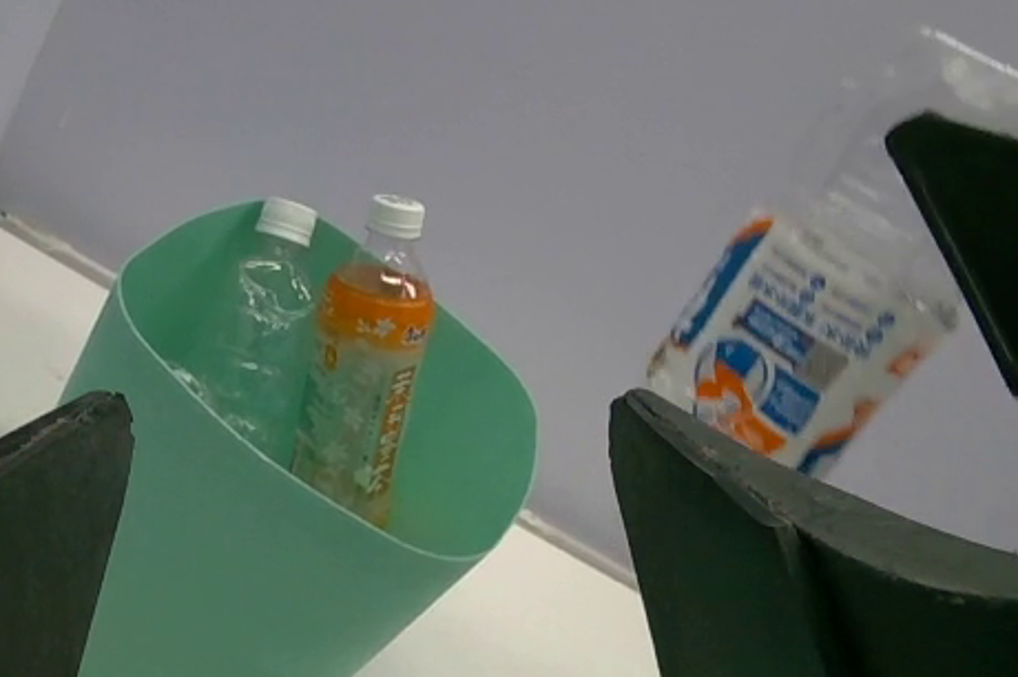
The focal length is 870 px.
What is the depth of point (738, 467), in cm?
10.4
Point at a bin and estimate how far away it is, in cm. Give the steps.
Position in the image: (246, 655)
Edge pixels: (86, 344), (369, 658)
Size in pixels = √((369 - 86)² + (658 - 344)²) = 423 px
True size ≈ 18.3 cm
Distance from the camera = focal length × true size / size in pixels = 870 × 18.3 / 423 = 37.6 cm
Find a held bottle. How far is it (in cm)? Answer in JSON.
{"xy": [802, 339], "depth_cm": 26.4}
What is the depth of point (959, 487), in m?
0.86
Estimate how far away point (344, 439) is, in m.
0.48
